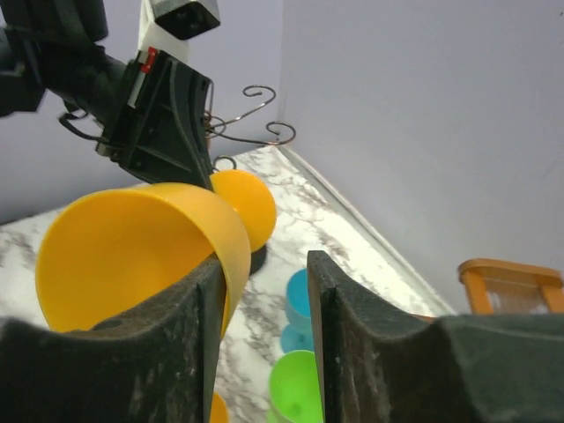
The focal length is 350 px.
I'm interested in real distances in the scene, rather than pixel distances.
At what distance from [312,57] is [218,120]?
0.287 m

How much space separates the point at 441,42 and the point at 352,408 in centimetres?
59.6

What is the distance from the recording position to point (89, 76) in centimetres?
28.9

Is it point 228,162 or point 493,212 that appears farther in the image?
point 228,162

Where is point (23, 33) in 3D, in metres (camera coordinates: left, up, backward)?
(0.207, 0.143, -0.273)

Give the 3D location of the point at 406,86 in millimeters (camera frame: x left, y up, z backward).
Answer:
(-219, 225, -614)

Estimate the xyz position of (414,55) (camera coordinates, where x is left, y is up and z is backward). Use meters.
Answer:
(-0.220, 0.264, -0.579)

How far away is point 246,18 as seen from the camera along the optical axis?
2.575 feet

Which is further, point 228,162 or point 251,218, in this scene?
point 228,162

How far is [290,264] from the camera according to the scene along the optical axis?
72.4 centimetres

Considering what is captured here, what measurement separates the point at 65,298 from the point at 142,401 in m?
0.117

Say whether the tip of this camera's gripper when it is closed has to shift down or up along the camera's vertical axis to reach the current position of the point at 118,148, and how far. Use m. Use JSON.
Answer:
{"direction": "up", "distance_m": 0.071}

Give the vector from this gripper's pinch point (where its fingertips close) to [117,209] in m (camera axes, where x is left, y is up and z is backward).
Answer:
(0.068, 0.020, -0.007)

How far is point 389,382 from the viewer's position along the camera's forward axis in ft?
0.177

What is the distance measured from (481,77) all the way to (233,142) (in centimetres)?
65.0

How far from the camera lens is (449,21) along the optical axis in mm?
509

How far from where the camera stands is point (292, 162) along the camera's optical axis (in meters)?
0.974

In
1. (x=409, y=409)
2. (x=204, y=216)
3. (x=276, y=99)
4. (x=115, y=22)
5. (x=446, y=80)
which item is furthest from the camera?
(x=276, y=99)

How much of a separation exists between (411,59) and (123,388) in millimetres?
651

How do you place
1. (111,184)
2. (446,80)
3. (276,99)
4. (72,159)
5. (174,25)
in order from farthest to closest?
(276,99) → (111,184) → (72,159) → (446,80) → (174,25)

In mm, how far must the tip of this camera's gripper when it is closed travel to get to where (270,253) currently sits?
595

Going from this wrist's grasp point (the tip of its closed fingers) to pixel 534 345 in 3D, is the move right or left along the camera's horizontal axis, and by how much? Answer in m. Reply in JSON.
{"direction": "right", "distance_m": 0.031}

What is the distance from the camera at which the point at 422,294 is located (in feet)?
2.294

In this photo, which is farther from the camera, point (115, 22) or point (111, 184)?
point (111, 184)

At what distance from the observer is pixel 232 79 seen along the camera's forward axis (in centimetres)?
86.2

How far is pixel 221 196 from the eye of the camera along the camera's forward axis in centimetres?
28.9

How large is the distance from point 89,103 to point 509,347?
0.341 meters
